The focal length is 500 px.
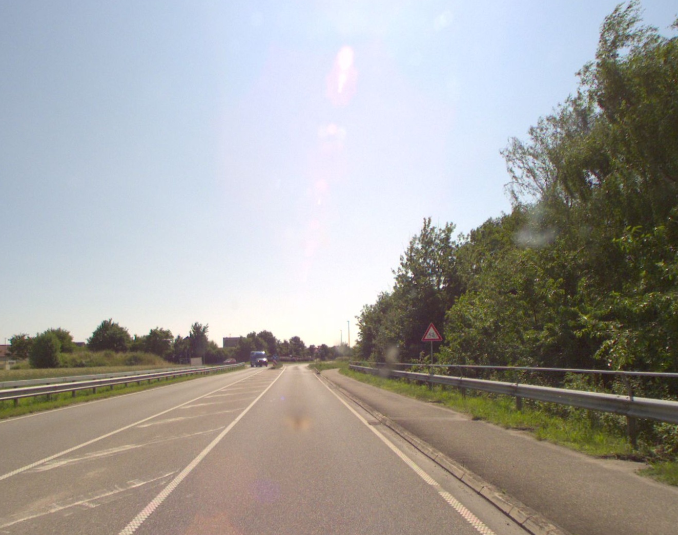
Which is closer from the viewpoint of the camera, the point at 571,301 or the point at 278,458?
the point at 278,458

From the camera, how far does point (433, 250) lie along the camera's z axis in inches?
1333

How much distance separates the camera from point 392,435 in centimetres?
948

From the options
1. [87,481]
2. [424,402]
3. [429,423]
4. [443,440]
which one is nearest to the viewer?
[87,481]

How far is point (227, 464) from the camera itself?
22.1ft

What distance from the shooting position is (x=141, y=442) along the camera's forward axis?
8.53m

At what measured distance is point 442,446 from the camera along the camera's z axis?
774cm

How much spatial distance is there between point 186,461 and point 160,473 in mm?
971

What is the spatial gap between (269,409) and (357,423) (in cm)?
393

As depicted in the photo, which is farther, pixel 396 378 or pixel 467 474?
pixel 396 378

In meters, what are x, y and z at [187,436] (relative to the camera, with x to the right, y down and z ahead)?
(-3.02, 3.29, 9.25)

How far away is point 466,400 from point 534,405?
1970 mm

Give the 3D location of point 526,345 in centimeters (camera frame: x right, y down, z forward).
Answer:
(552, 236, 1538)

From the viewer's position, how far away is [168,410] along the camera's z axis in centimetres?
1404

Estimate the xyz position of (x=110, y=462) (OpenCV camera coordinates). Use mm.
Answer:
(-3413, 2834, 6733)

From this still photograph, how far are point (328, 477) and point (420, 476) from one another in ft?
4.03

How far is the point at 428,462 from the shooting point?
6.98 meters

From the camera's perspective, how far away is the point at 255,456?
7.34m

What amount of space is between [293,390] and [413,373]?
5971 mm

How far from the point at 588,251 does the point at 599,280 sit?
1.80 meters

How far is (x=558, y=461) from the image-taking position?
6736 mm

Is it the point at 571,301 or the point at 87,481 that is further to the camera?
the point at 571,301

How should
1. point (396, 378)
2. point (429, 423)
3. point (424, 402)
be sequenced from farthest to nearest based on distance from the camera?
1. point (396, 378)
2. point (424, 402)
3. point (429, 423)
